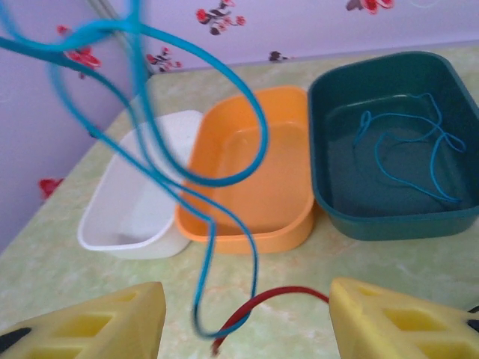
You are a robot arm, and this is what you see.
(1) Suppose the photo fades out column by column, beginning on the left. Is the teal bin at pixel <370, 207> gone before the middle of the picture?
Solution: no
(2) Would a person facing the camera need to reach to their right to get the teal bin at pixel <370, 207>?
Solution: no
